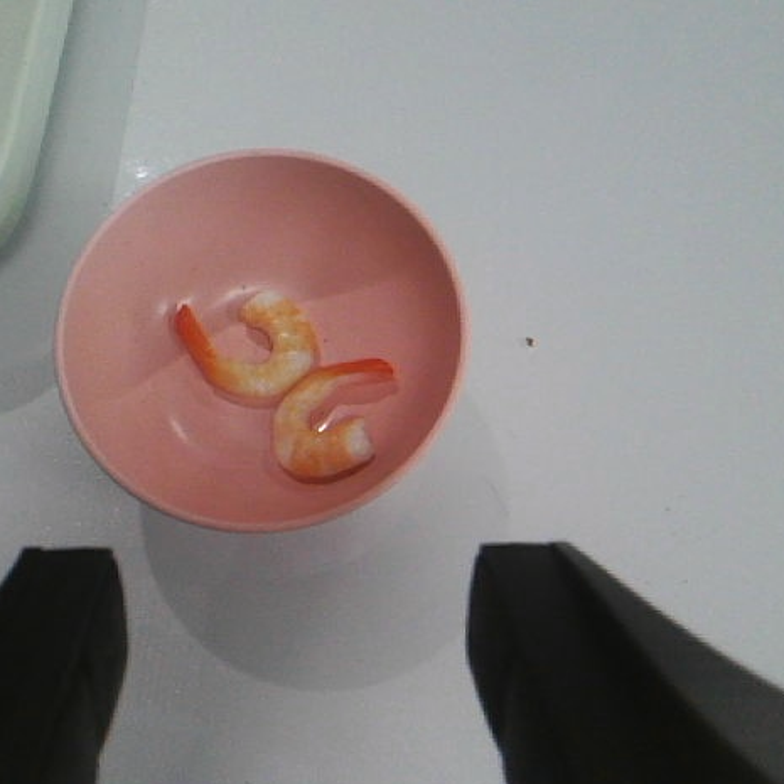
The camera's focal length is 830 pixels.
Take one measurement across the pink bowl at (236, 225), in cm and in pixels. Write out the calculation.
Actual span ≈ 13.1 cm
Edge pixels: (84, 253), (436, 428)
Span in the image = √((436 - 84)² + (428 - 253)²) = 393 px
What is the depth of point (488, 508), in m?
0.305
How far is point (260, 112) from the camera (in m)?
0.370
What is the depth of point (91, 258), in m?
0.283
